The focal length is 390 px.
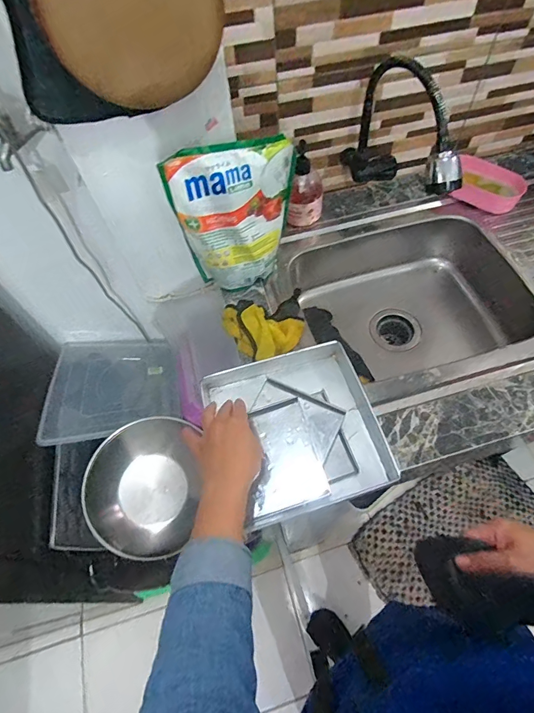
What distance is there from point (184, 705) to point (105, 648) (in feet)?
3.746

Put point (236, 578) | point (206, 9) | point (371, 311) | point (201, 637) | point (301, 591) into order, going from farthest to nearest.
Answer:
point (301, 591) → point (371, 311) → point (206, 9) → point (236, 578) → point (201, 637)

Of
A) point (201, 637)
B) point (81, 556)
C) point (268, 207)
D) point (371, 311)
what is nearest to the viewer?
point (201, 637)

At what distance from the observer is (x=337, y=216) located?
826 millimetres

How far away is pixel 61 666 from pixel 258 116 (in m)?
1.437

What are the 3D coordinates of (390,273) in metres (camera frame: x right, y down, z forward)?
(0.298, -0.199, 0.930)

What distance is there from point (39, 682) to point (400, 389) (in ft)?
4.081

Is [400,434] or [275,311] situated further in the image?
[275,311]

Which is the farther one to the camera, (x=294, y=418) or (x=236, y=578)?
(x=294, y=418)

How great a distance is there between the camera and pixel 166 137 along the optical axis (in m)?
0.570

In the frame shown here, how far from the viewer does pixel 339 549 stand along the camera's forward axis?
3.978ft

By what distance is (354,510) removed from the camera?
1252 millimetres

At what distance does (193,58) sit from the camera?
46.8cm

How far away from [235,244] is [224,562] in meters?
0.479

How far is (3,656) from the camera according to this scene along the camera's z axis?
1.119m

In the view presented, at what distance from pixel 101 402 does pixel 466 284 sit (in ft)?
2.862

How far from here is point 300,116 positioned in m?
0.694

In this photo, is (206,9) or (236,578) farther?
(206,9)

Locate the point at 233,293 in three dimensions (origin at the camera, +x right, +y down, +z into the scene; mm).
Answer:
(-63, -119, 740)

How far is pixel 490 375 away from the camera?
64.1 cm

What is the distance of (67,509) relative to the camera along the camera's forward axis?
82.8cm

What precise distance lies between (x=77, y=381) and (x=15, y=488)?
0.270 m

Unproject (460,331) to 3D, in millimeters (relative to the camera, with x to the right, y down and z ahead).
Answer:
(432, -58, 863)
